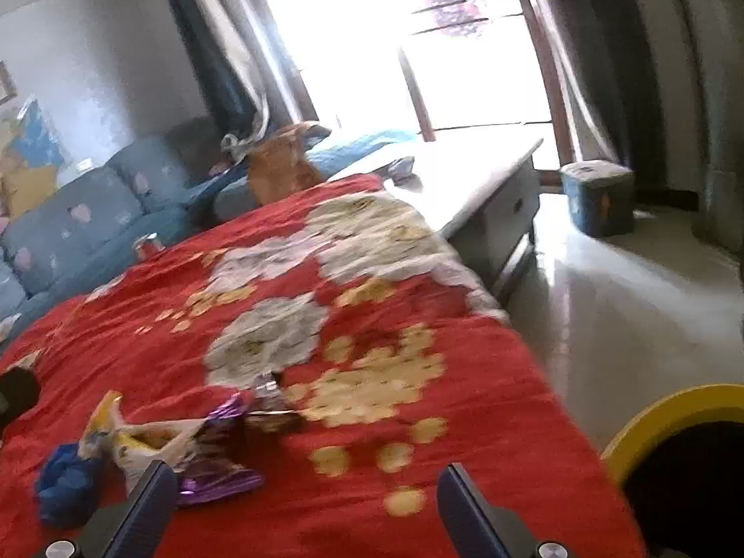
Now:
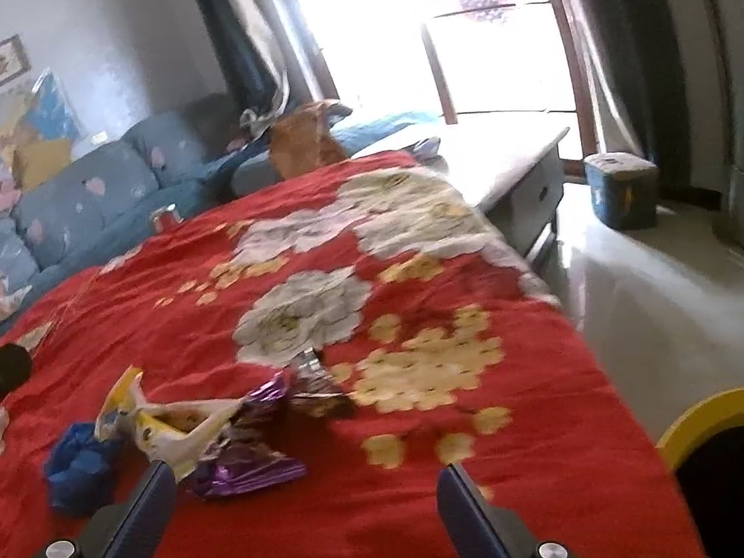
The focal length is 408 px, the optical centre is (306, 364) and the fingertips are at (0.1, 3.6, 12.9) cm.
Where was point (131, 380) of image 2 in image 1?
[110, 404]
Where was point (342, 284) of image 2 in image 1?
[302, 309]
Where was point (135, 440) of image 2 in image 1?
[114, 458]
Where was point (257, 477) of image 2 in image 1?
[219, 487]
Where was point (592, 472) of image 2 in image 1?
[525, 475]
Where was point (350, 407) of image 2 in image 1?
[301, 422]
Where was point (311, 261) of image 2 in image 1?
[278, 288]
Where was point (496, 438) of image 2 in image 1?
[433, 446]
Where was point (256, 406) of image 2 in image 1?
[216, 424]
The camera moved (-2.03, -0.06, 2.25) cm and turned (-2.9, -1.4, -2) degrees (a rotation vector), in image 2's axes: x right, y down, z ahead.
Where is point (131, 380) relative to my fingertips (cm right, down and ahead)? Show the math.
Match in image 1: (110, 404)
Lens distortion: too large to triangulate
Depth by eye ≈ 25.8 cm
Right of the camera ≈ -11.9 cm
Down from the camera ≈ 1.1 cm
From the fingertips = (right, down, depth) − fingertips = (-11.9, 1.1, 25.8) − (0.1, 3.6, 12.9) = (-12.0, -2.5, 12.9) cm
Between the fingers? no
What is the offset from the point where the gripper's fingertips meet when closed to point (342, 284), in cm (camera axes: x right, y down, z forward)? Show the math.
Match in image 1: (302, 309)
Lens distortion: small
Without the rotation = (302, 309) rotated by (2.9, 1.4, 2) degrees = (314, 288)
Parallax in x = 314 − 342 = -28 px
Pixels from centre = 314 − 306 = 8 px
Depth = (focal length × move right − pixels from centre × move ahead) / parallax = (408 × (-2.03) − 8 × 2.25) / (-28) = (-828.24 − 18) / (-28) = -846.24 / (-28) = 30.2 cm
Right of the camera = (x − centre x) × depth / focal length = (342 − 306) × 30.2 / 408 = 2.7 cm
Down from the camera = (y − centre y) × depth / focal length = (284 − 364) × 30.2 / 408 = -5.9 cm
From the fingertips = (right, down, depth) − fingertips = (2.7, -5.9, 30.2) − (0.1, 3.6, 12.9) = (2.6, -9.5, 17.3) cm
Between the fingers? no
